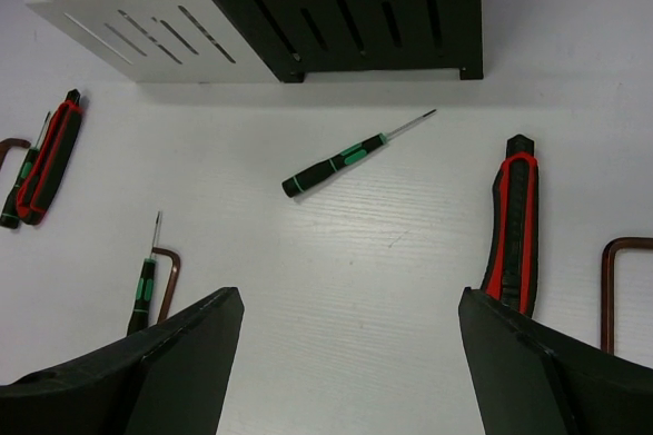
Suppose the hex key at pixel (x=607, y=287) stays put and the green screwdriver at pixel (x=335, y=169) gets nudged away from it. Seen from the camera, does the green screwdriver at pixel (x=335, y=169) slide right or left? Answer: left
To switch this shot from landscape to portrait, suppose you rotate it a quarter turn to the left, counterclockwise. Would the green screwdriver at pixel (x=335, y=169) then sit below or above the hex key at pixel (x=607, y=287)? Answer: below
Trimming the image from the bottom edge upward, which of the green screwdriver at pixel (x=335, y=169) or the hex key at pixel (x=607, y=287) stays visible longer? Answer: the green screwdriver
